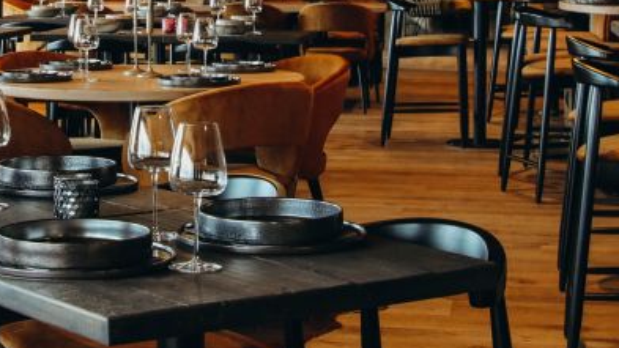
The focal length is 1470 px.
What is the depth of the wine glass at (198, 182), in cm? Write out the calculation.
Endpoints: (196, 122), (196, 273)
True size: about 25.0 cm
Size in the image = 273 - 122 = 151 px
Depth = focal length * true size / size in the image = 1470 * 25.0 / 151 = 243.4 cm
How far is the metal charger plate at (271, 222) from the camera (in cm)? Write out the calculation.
Endpoints: (198, 222), (344, 222)
True size: about 25.1 cm
Size in the image = 344 - 198 = 146 px
Depth = focal length * true size / size in the image = 1470 * 25.1 / 146 = 252.7 cm
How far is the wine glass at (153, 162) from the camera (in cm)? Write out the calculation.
Endpoints: (164, 107), (156, 243)
True size: about 23.4 cm
Size in the image = sqrt((164 - 156)^2 + (243 - 107)^2) = 136 px
Depth = focal length * true size / size in the image = 1470 * 23.4 / 136 = 252.9 cm
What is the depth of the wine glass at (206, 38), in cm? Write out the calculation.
Endpoints: (213, 16), (203, 67)
True size: about 20.0 cm
Size in the image = sqrt((213 - 203)^2 + (67 - 16)^2) = 52 px
Depth = focal length * true size / size in the image = 1470 * 20.0 / 52 = 565.4 cm
